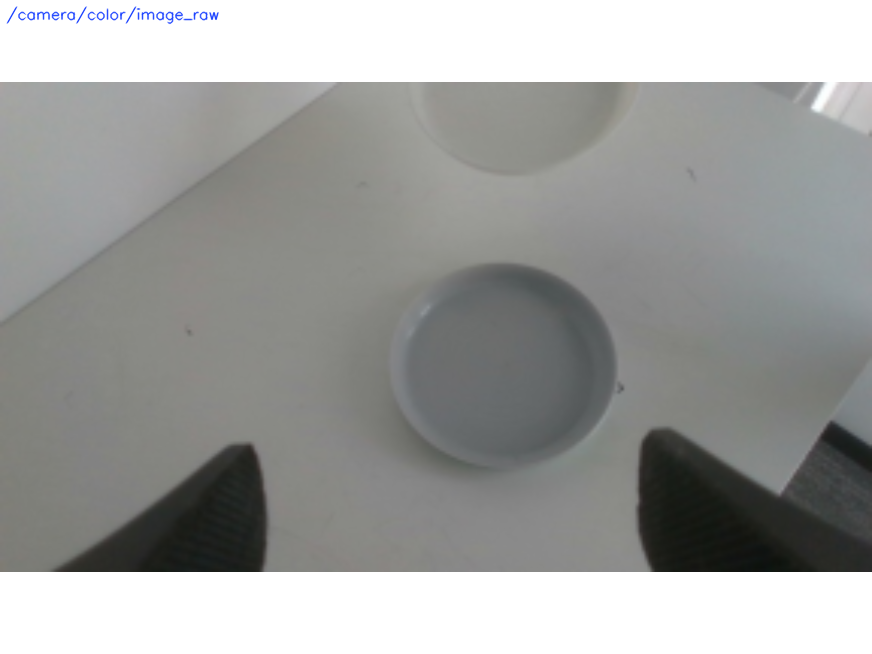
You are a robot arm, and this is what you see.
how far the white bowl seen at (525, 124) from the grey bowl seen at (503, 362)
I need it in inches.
~8 inches

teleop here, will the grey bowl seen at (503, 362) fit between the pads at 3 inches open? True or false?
false

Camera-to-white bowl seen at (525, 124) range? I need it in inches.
~21 inches

